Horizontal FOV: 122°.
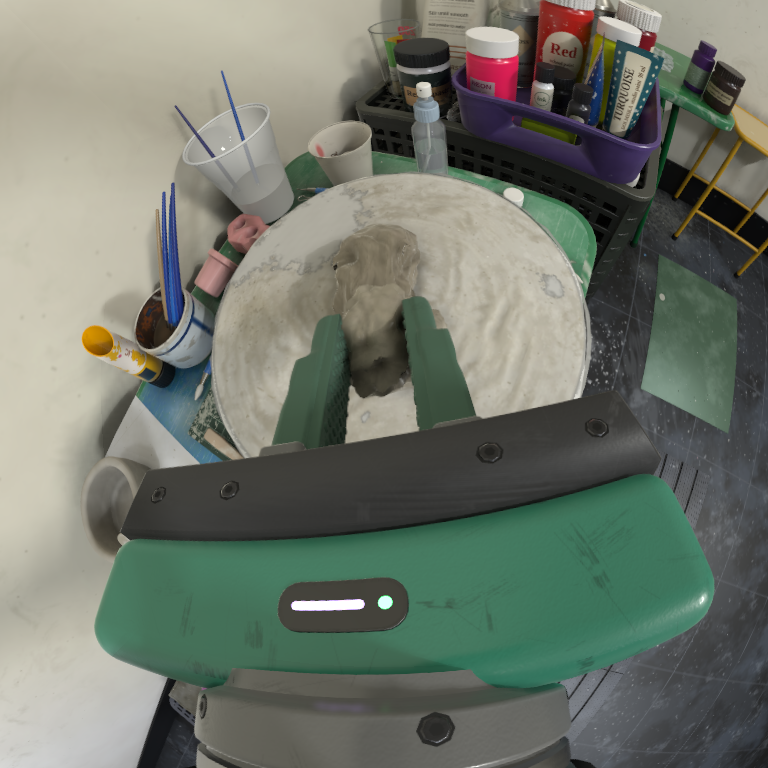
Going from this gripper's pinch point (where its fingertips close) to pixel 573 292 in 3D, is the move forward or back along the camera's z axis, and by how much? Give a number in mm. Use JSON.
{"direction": "forward", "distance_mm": 76}

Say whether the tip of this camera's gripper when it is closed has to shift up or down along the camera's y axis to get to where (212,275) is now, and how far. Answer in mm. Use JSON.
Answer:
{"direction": "up", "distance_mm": 90}

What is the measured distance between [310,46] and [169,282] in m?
0.41

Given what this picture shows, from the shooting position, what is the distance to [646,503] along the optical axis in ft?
0.14

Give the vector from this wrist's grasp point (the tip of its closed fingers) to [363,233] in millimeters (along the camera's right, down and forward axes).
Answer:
(-10, -75, 73)

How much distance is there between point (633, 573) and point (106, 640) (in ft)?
0.29

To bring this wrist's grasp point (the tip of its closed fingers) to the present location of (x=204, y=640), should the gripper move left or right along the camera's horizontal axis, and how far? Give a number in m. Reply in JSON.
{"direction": "left", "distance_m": 0.024}

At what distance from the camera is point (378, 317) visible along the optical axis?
138mm

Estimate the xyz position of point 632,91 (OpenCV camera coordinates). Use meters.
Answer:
(0.303, -0.356, 0.259)

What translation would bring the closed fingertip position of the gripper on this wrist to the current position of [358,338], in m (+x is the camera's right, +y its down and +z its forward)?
(-0.007, 0.007, -0.011)

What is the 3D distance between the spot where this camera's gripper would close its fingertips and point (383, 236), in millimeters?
93

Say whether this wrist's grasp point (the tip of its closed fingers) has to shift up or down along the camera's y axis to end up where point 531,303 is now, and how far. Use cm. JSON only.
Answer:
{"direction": "up", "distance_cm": 3.1}

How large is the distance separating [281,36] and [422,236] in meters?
0.39

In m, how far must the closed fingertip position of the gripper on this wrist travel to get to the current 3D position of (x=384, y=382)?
0.03

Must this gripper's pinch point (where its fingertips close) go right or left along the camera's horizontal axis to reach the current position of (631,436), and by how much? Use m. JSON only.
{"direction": "right", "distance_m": 0.047}

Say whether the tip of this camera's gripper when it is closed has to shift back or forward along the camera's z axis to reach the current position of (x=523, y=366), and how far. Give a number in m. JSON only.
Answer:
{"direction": "forward", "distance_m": 0.068}

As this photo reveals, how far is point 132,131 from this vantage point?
235 mm

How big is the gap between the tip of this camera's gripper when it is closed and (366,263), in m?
0.07

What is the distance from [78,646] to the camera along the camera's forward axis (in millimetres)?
349

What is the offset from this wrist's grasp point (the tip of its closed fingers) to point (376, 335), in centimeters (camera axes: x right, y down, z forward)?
(0.0, 0.6, -1.4)
